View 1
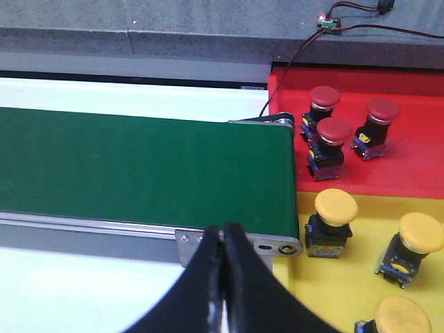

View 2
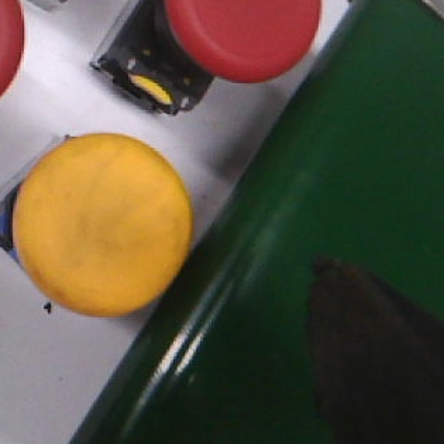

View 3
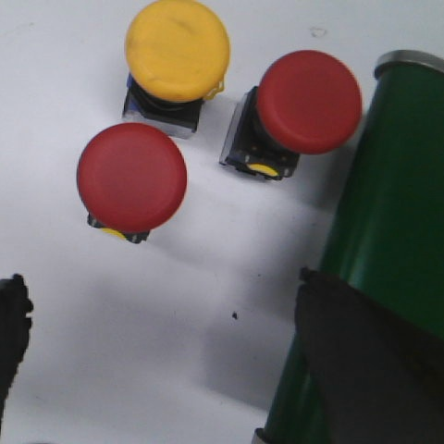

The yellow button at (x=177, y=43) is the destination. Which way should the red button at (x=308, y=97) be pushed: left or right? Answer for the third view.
Left
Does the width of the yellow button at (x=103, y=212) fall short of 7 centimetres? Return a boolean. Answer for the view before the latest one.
True
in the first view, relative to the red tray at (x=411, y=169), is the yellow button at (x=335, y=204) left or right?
Left
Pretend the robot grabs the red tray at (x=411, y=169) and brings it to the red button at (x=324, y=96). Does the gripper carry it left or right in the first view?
Left
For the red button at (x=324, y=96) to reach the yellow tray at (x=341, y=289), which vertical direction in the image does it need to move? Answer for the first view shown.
Down
